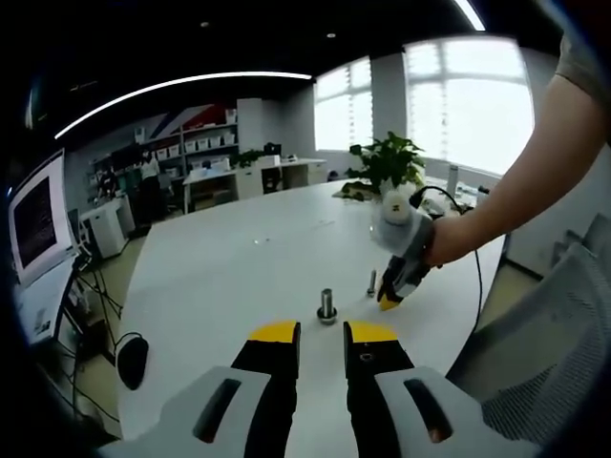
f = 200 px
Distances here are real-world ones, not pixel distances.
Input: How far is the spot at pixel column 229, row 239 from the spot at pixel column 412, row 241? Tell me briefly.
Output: I get 23.5 inches.
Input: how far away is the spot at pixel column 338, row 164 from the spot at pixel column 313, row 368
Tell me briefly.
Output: About 155.7 inches apart.
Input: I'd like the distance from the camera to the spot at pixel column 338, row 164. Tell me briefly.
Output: About 152.2 inches.
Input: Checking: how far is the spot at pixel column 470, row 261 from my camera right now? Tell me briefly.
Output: I'd estimate 18.2 inches.
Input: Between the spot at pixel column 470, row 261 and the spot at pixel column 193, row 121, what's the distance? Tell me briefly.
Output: Somewhere around 234.2 inches.
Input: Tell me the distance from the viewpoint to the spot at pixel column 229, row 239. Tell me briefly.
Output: Depth: 25.6 inches.
